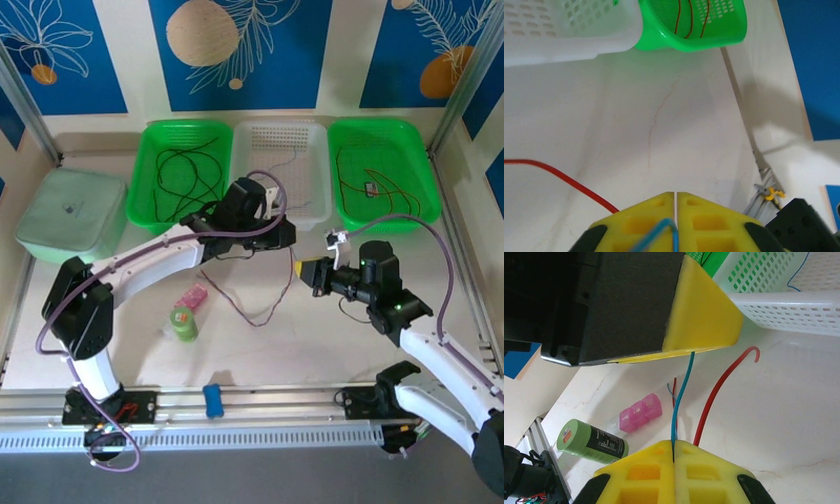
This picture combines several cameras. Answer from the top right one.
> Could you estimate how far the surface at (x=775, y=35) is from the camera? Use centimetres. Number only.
48.8
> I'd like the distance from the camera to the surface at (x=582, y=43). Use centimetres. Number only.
15.8
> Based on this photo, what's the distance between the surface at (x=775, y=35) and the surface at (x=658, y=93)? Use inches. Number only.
13.5
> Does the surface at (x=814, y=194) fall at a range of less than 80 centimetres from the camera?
yes
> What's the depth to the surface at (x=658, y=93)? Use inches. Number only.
13.6
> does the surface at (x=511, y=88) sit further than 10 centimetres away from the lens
yes
